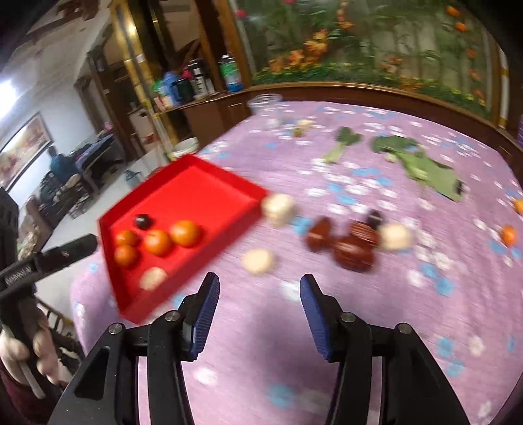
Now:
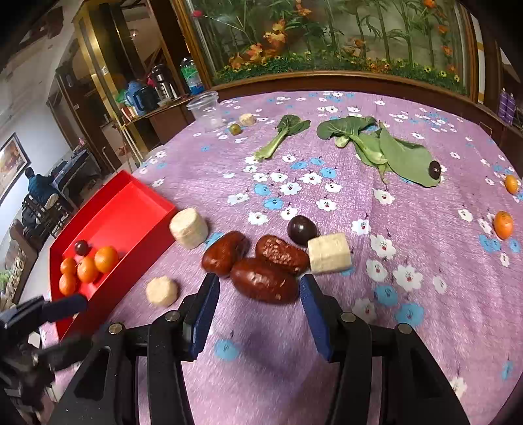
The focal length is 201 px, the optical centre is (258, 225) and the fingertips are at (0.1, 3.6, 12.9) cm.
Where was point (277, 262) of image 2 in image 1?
[363, 239]
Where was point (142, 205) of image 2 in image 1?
[213, 187]
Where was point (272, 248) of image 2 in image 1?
[358, 230]
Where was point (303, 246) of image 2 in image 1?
[376, 231]
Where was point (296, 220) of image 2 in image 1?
[372, 212]
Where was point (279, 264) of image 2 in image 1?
[366, 241]
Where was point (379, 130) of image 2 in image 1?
[420, 152]
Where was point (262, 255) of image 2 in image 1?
[351, 234]
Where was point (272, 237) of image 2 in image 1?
[357, 223]
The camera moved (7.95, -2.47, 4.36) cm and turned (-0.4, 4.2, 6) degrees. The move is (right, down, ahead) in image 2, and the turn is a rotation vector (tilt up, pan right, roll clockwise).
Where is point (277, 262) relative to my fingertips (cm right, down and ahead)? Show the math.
Match in image 1: (363, 239)
Lens distortion: too large to triangulate
Depth ≈ 14.7 cm
Right of the camera = (x − centre x) × depth / focal length = (277 − 258) × 14.7 / 201 = 1.4 cm
Down from the camera = (y − centre y) × depth / focal length = (262 − 225) × 14.7 / 201 = 2.7 cm
Offset = (right, down, depth) − fingertips = (1.4, 2.7, 14.7) − (0.1, 3.6, 12.9) = (1.3, -0.9, 1.8) cm
Between the fingers? no
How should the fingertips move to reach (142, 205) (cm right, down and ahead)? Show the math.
Match in image 1: (213, 187)
Lens distortion: too large to triangulate
Depth ≈ 27.8 cm
Right of the camera ≈ -18.4 cm
Down from the camera ≈ -3.2 cm
Offset = (right, down, depth) − fingertips = (-18.4, -3.2, 27.8) − (0.1, 3.6, 12.9) = (-18.5, -6.8, 14.9) cm
Between the fingers? no
